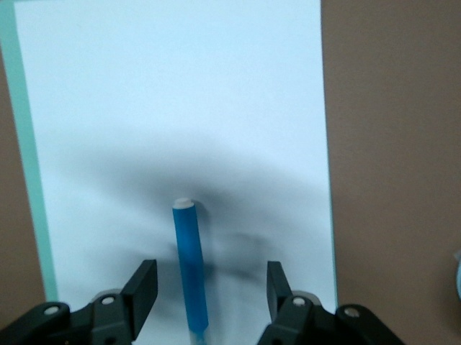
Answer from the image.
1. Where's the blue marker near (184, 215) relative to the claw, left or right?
left
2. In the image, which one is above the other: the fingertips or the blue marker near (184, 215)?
the blue marker near (184, 215)
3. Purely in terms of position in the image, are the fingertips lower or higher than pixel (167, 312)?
higher
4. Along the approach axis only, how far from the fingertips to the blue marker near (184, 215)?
approx. 34 millimeters
